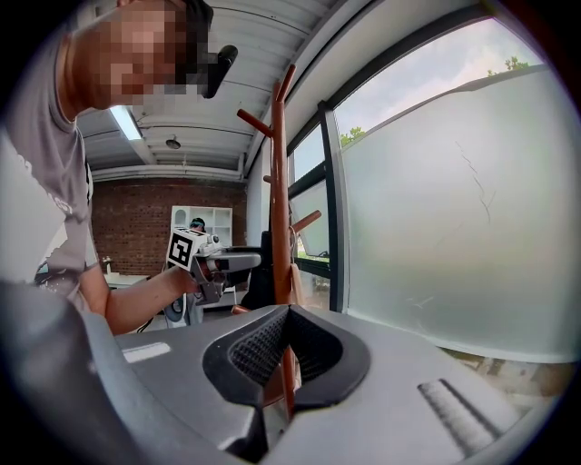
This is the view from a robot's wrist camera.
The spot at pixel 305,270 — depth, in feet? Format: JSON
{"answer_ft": 4.3}
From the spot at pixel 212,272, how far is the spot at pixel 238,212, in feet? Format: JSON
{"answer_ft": 8.6}
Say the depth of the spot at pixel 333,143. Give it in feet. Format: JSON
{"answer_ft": 3.2}
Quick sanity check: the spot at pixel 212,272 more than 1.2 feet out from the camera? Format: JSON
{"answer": false}
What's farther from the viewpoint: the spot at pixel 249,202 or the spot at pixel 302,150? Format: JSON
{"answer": "spot at pixel 249,202"}
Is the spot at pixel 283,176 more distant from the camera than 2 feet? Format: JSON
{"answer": false}
